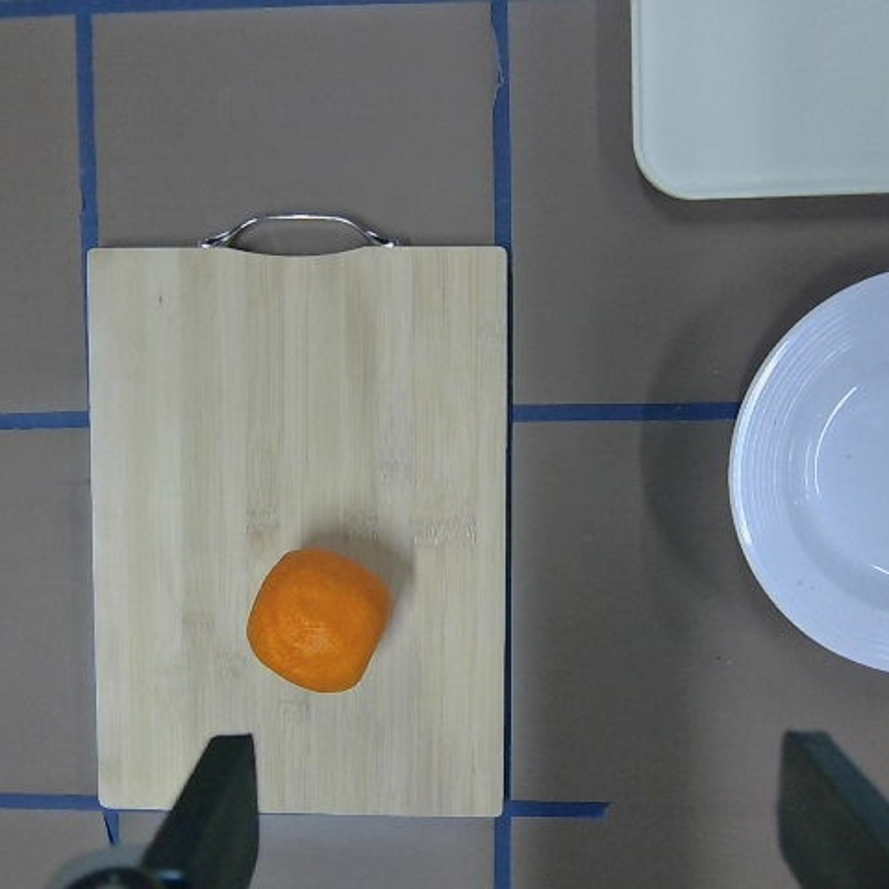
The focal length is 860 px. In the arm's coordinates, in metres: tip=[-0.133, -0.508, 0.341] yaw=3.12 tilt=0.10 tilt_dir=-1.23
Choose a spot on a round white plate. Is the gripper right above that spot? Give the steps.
Round white plate: at (880, 476)
Where the gripper would land: (491, 535)
Error right in the image ≈ 0.222 m
Error up in the image ≈ 0.031 m
Image right, in the arm's axes = (cos(yaw), sin(yaw)) = (cos(3.12), sin(3.12)) = (-1.000, 0.022)
Image up, in the arm's axes = (-sin(yaw), cos(yaw)) = (-0.022, -1.000)
Move = error right * image right + error up * image up = 0.222 * (-1.000, 0.022) + 0.031 * (-0.022, -1.000) = (-0.223, -0.026) m
New position = tip + move = (-0.133, -0.508) + (-0.223, -0.026) = (-0.356, -0.534) m
Length of the move = sqrt((-0.223)^2 + (-0.026)^2) = 0.225 m
Lined up (within 0.02 m)? 0.225 >= 0.02, so no
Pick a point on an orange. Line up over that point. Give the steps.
Orange: at (321, 606)
Where the gripper would land: (491, 535)
Error right in the image ≈ -0.087 m
Error up in the image ≈ -0.027 m
Image right, in the arm's axes = (cos(yaw), sin(yaw)) = (cos(3.12), sin(3.12)) = (-1.000, 0.022)
Image up, in the arm's axes = (-sin(yaw), cos(yaw)) = (-0.022, -1.000)
Move = error right * image right + error up * image up = -0.087 * (-1.000, 0.022) + (-0.027) * (-0.022, -1.000) = (0.088, 0.025) m
New position = tip + move = (-0.133, -0.508) + (0.088, 0.025) = (-0.045, -0.483) m
Length of the move = sqrt(0.088^2 + 0.025^2) = 0.091 m
Lined up before the move (within 0.02 m)? 0.091 >= 0.02, so no
